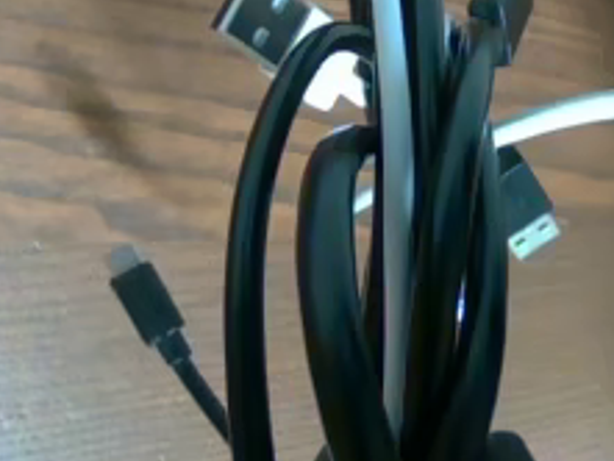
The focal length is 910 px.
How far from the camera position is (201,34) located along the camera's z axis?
0.967 ft

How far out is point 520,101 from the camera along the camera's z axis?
37.1 centimetres

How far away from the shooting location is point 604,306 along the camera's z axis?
1.373ft

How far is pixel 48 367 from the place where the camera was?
0.939 feet

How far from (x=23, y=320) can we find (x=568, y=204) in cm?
23.4

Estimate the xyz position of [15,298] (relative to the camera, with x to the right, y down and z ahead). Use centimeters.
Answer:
(-8.3, 1.9, 27.8)

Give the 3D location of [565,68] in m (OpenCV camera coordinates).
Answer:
(0.114, -0.071, 0.384)

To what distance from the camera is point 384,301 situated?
94 mm

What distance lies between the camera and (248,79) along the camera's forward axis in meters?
0.306

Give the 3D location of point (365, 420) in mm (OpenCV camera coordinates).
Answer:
(6, 17, 83)

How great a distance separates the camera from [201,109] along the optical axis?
0.299m

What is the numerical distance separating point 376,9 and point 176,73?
0.199 meters

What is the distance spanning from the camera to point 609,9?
394mm

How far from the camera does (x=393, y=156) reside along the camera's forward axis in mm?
96
